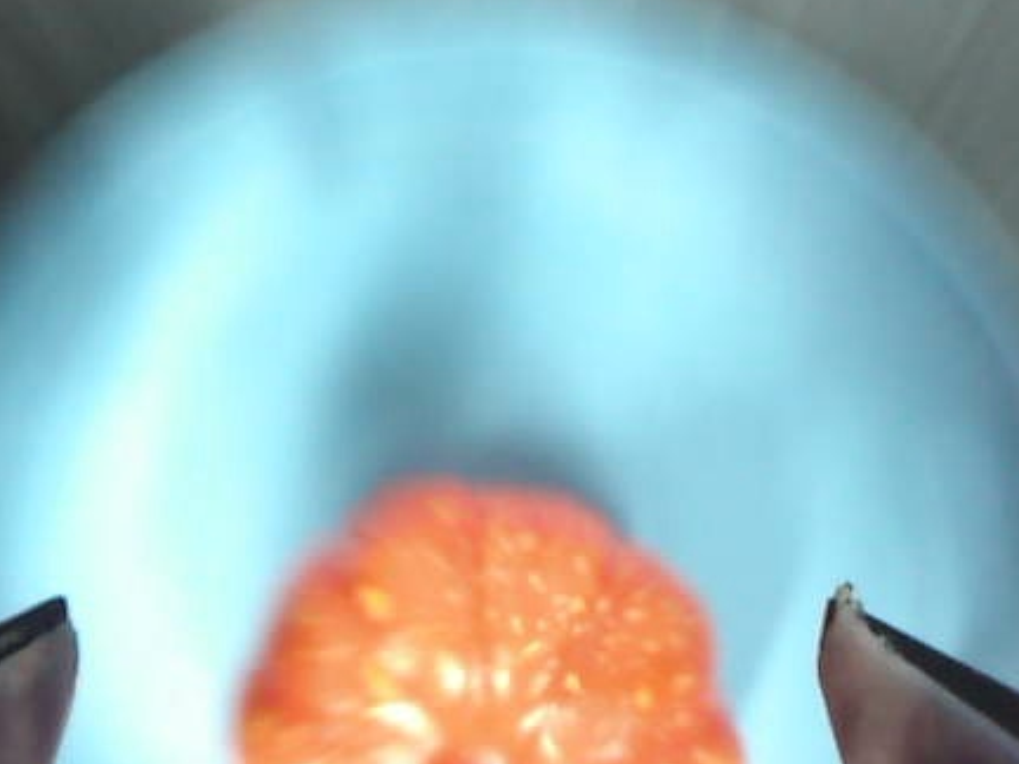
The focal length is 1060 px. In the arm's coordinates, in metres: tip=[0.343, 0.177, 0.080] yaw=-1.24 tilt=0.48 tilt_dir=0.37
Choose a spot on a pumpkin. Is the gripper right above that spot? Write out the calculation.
Pumpkin: at (494, 732)
Spot straight below the gripper: (452, 619)
Offset right in the picture ≈ 0.005 m
Offset up in the picture ≈ -0.016 m
Picture right, in the arm's axes = (cos(yaw), sin(yaw)) = (cos(-1.24), sin(-1.24)) = (0.325, -0.946)
Picture up, in the arm's axes = (-sin(yaw), cos(yaw)) = (0.946, 0.325)
Move = offset right × picture right + offset up × picture up = 0.005 × (0.325, -0.946) + (-0.016) × (0.946, 0.325) = (-0.014, -0.010) m
Goal = tip + move = (0.343, 0.177) + (-0.014, -0.010) = (0.329, 0.167) m
Length of the move = √((-0.014)² + (-0.010)²) = 0.017 m
Lined up (within 0.02 m)? 0.017 < 0.02, so yes
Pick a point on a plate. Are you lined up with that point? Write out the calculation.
Plate: at (484, 211)
Spot straight below the gripper: (452, 619)
Offset right in the picture ≈ 0.004 m
Offset up in the picture ≈ 0.073 m
Picture right, in the arm's axes = (cos(yaw), sin(yaw)) = (cos(-1.24), sin(-1.24)) = (0.325, -0.946)
Picture up, in the arm's axes = (-sin(yaw), cos(yaw)) = (0.946, 0.325)
Move = offset right × picture right + offset up × picture up = 0.004 × (0.325, -0.946) + 0.073 × (0.946, 0.325) = (0.070, 0.020) m
Goal = tip + move = (0.343, 0.177) + (0.070, 0.020) = (0.413, 0.197) m
Length of the move = √(0.070² + 0.020²) = 0.073 m
Lined up (within 0.02 m)? 0.073 ≥ 0.02, so no
